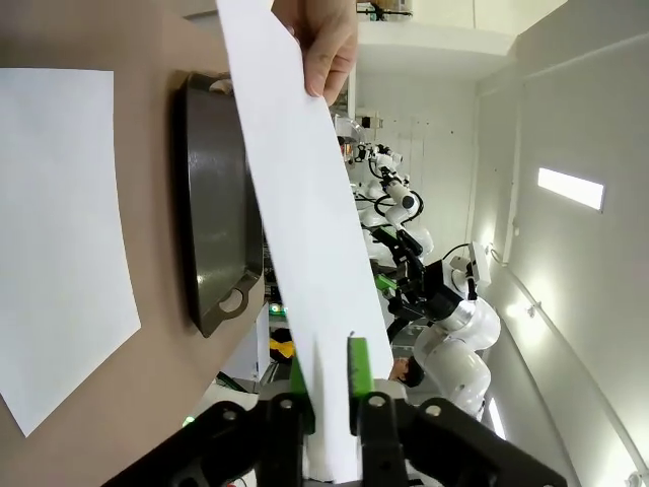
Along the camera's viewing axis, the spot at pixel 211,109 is 0.54 m out.
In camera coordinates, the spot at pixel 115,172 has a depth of 0.34 m.
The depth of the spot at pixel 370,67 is 4.39 m.
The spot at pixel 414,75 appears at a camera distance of 4.44 m.
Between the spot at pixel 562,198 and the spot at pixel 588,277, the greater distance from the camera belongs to the spot at pixel 562,198.
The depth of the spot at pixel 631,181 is 1.60 m.
